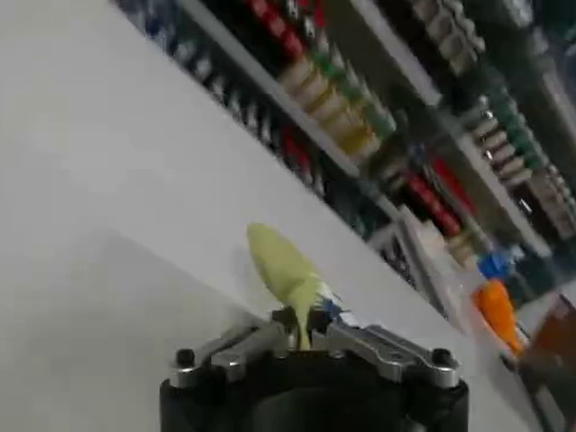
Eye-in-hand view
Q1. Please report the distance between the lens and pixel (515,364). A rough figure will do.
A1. 113 centimetres

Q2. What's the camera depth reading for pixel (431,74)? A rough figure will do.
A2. 131 centimetres

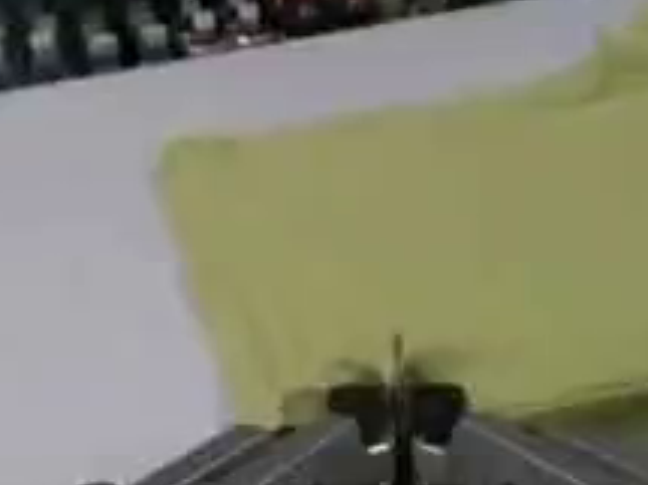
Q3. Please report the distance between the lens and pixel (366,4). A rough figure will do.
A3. 144 centimetres

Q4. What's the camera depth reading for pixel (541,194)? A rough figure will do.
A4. 48 centimetres

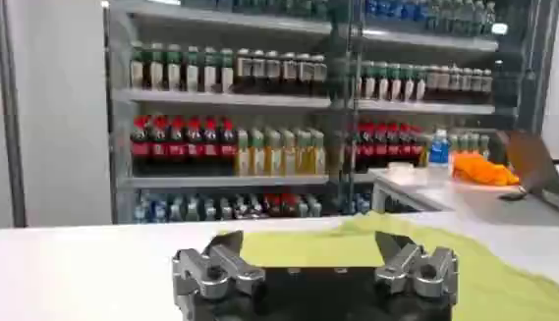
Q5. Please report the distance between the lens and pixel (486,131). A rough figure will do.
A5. 179 centimetres

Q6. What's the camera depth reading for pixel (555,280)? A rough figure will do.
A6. 53 centimetres

